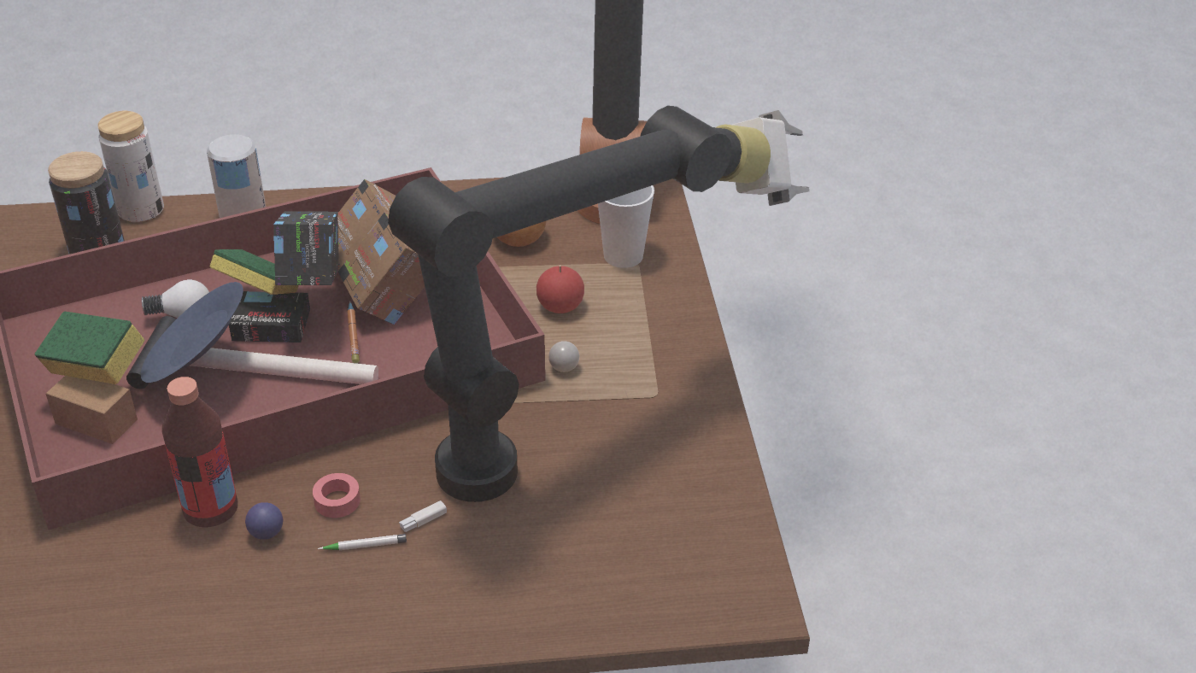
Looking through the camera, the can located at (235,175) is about one hundred ninety-seven centimetres away.
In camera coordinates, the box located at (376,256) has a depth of one hundred eighty-four centimetres.
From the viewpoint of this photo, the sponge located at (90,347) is one hundred sixty-eight centimetres away.
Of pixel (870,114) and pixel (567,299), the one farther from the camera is pixel (870,114).
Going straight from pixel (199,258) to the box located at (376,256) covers twenty-seven centimetres.
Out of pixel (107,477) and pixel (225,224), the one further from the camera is pixel (225,224).
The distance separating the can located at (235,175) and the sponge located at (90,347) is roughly thirty-eight centimetres.
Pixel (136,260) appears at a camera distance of one hundred ninety centimetres.
